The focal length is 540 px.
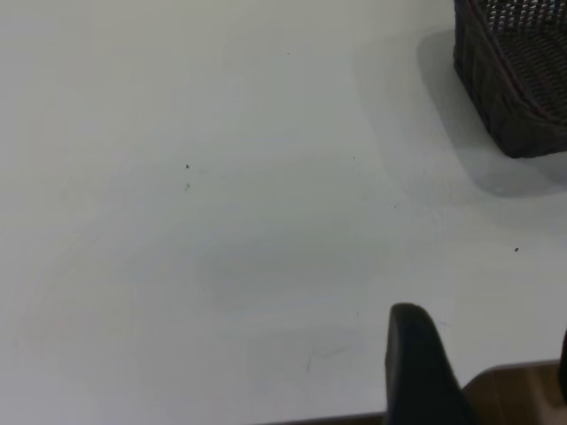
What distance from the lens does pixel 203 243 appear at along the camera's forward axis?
0.465 meters

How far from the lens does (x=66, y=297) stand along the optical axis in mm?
447

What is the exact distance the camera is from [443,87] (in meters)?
0.532

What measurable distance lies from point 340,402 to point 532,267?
0.192m

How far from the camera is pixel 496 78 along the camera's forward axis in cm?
42.7

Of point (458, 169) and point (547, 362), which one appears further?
point (458, 169)

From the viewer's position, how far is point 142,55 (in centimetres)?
56.0

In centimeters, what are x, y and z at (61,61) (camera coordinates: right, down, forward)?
(-23.2, -16.1, 55.9)

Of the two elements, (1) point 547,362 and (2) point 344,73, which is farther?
(2) point 344,73

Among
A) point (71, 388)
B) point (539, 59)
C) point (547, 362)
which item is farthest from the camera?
point (539, 59)

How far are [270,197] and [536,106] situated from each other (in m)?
0.223

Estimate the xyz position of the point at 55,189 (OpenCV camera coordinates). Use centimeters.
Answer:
(-21.1, -2.6, 49.3)

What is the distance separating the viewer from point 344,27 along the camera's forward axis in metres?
0.570

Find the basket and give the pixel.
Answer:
(518,88)

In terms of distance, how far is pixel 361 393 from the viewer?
40.7cm

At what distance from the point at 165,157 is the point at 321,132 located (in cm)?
14.8

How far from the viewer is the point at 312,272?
451 millimetres

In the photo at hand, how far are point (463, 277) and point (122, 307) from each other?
279 millimetres
